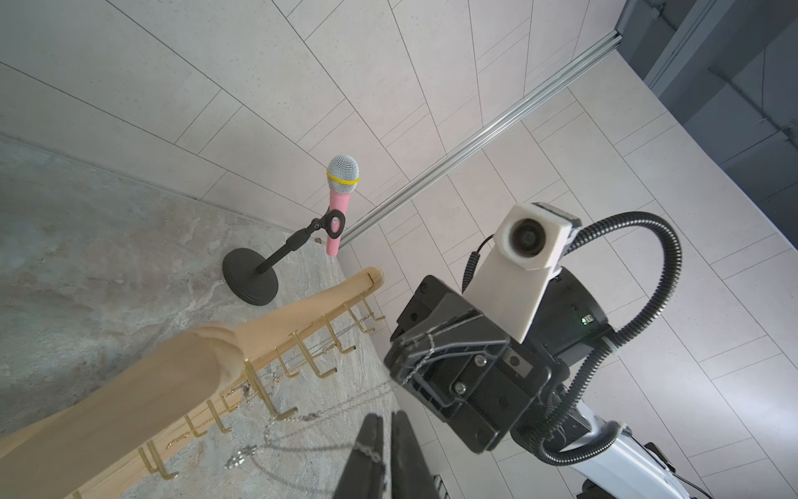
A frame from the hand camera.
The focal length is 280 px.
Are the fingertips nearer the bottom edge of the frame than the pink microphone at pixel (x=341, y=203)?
yes
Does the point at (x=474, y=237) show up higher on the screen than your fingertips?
yes
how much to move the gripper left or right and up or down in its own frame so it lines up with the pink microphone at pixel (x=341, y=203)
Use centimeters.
left 7.5 / down 3.7
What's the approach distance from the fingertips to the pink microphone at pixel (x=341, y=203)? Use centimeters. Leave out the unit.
37.9
